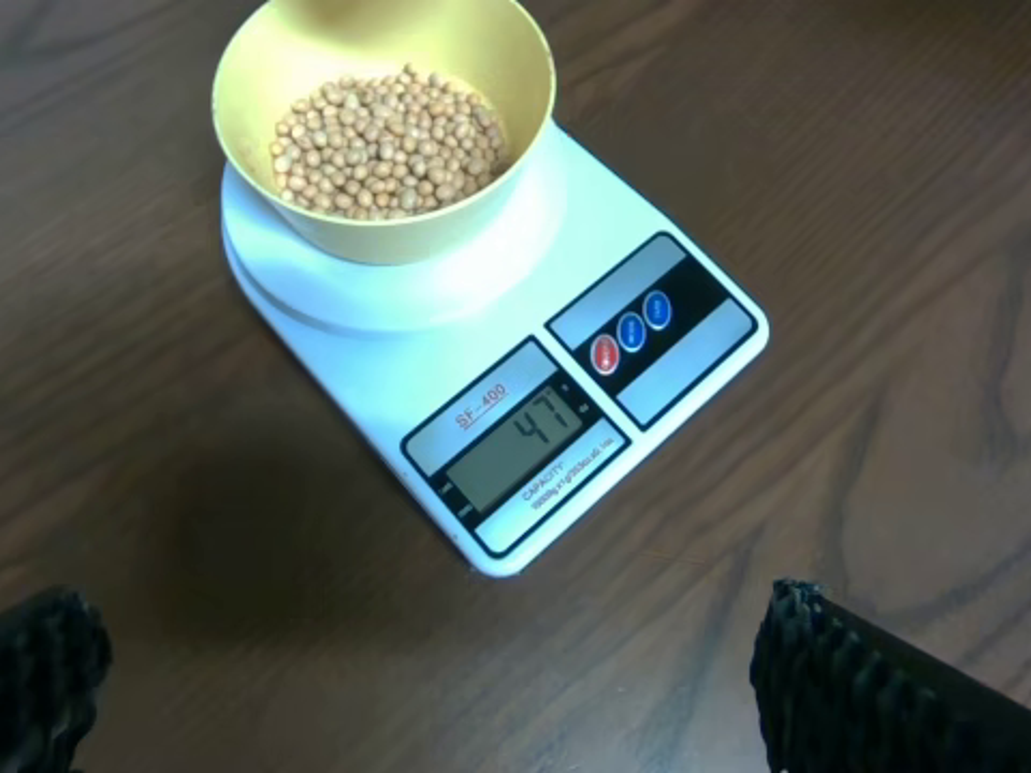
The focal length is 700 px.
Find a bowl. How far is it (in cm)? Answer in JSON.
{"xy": [308, 41], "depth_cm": 27.1}
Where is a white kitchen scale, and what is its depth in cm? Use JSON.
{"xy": [518, 357], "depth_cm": 26.6}
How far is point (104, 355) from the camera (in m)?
0.298
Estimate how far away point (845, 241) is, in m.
0.304
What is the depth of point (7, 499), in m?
0.274
